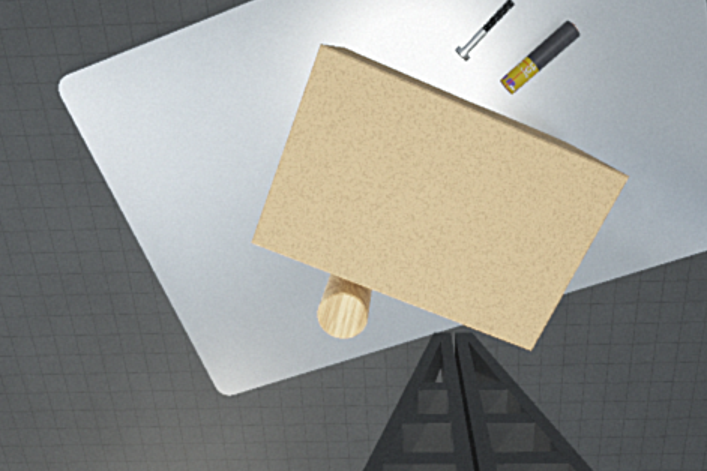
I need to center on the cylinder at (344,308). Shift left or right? Left
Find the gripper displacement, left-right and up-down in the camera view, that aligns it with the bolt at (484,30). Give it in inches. 1.0 inches to the right / 3.3 inches up
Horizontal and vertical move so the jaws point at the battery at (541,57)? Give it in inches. 2.2 inches to the right / 2.7 inches up
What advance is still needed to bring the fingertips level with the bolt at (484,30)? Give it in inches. About 6.6 inches
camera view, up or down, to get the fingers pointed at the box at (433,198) Up
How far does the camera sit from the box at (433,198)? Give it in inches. About 8.5 inches
